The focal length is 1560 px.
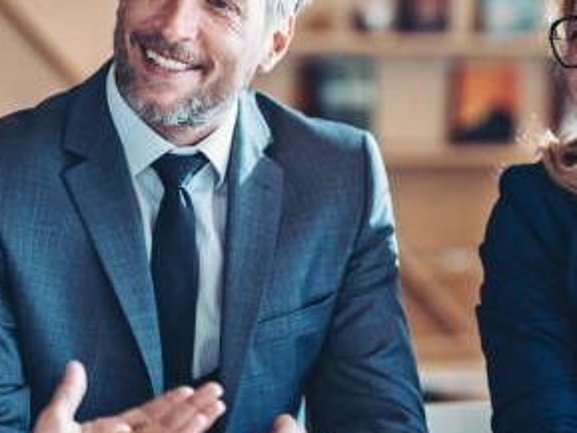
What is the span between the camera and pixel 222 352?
204 cm

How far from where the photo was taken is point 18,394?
6.36ft

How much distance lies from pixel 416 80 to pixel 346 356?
3208 mm

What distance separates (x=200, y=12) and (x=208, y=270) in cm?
35

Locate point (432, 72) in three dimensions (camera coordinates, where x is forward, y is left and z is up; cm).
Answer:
(525, -48, 48)

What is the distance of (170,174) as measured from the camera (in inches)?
82.3

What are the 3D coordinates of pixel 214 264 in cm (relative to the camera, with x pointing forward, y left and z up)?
(211, 10, -6)

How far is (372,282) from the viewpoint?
2.16 metres

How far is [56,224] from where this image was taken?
2.01 m

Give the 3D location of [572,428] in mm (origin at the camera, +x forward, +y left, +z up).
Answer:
(2080, -371, -278)

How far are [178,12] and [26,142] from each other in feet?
0.87

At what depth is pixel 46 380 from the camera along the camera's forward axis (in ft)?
6.53

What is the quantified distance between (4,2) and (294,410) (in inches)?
89.8

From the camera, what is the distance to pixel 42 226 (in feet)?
6.57

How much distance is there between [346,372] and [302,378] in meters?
0.07

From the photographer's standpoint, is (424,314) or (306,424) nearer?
(306,424)

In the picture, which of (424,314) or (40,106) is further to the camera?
(424,314)

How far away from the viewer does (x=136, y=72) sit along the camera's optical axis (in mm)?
2079

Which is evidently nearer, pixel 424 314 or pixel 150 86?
pixel 150 86

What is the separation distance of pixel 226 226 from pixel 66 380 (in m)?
0.79

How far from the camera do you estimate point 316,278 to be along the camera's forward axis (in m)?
2.11
